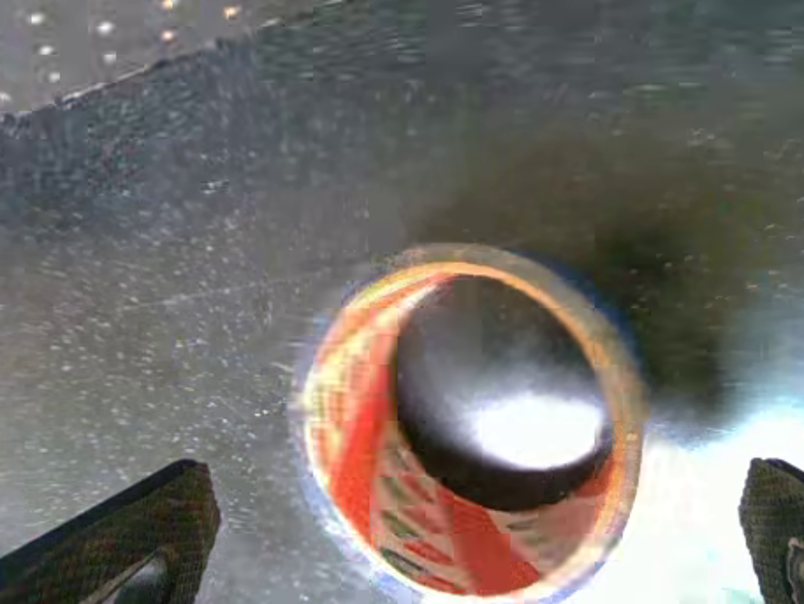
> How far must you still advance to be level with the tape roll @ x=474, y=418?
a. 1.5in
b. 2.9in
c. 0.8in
b. 2.9in
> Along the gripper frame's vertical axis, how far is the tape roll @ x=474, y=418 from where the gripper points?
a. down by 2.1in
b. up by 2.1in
a. down by 2.1in
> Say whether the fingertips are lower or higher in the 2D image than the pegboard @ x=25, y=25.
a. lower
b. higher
a. lower
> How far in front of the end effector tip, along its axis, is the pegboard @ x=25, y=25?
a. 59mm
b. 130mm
b. 130mm
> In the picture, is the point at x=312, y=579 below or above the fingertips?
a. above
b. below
b. below
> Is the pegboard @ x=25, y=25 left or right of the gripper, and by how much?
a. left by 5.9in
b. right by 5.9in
a. left by 5.9in
